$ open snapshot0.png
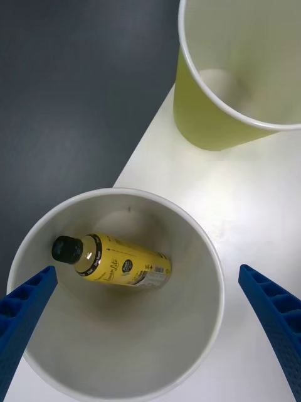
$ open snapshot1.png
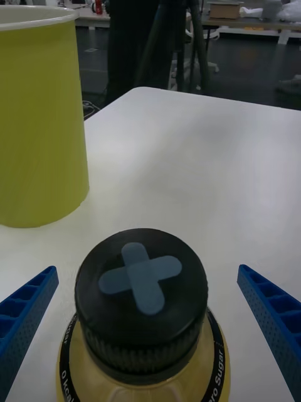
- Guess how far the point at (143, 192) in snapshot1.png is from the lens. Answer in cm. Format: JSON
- {"estimate_cm": 39.7}
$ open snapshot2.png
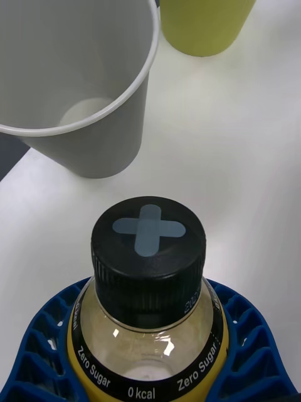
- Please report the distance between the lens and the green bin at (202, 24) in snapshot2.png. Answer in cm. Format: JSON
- {"estimate_cm": 40.1}
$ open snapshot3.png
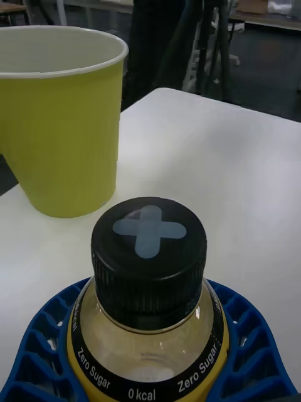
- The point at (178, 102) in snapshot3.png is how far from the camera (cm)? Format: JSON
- {"estimate_cm": 74.7}
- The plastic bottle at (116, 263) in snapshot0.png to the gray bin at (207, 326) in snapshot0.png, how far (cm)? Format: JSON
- {"estimate_cm": 13.0}
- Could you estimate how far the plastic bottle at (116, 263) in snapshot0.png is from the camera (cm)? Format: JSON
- {"estimate_cm": 31.7}
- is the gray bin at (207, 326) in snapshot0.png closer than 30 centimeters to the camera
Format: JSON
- {"estimate": true}
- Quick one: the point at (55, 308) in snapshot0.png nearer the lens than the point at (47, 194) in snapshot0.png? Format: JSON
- {"estimate": true}
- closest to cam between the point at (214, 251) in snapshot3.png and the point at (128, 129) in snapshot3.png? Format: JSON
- {"estimate": "point at (214, 251) in snapshot3.png"}
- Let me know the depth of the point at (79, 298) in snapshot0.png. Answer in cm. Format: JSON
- {"estimate_cm": 36.1}
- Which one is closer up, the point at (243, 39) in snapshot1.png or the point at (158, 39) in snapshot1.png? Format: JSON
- {"estimate": "point at (158, 39) in snapshot1.png"}
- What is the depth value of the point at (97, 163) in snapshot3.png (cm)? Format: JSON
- {"estimate_cm": 34.9}
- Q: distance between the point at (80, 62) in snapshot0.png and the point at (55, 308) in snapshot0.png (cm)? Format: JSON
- {"estimate_cm": 43.4}
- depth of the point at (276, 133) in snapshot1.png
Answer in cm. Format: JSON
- {"estimate_cm": 55.3}
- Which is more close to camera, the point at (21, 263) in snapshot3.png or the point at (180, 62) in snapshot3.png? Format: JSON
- {"estimate": "point at (21, 263) in snapshot3.png"}
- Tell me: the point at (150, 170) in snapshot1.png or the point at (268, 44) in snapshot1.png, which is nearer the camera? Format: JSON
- {"estimate": "point at (150, 170) in snapshot1.png"}
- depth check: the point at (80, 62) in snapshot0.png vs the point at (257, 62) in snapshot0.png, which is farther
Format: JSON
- {"estimate": "point at (80, 62) in snapshot0.png"}
